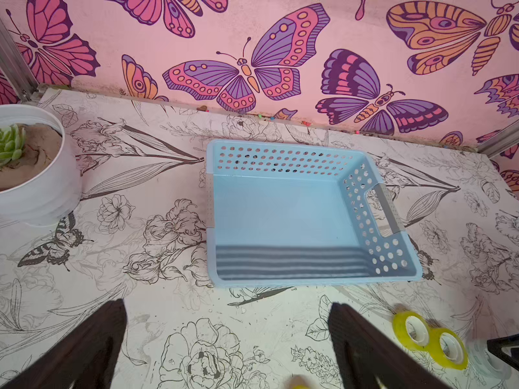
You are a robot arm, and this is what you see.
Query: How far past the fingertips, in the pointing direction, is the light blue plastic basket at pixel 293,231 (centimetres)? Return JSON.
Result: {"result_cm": 24.8}
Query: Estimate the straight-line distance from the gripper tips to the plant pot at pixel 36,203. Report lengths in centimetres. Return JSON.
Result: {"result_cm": 28.9}
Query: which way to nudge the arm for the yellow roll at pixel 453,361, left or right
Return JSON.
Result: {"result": "right"}
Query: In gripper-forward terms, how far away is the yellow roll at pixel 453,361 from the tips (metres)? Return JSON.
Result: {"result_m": 0.115}
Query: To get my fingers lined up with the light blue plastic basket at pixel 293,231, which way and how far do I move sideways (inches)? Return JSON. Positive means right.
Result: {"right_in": 4.5}
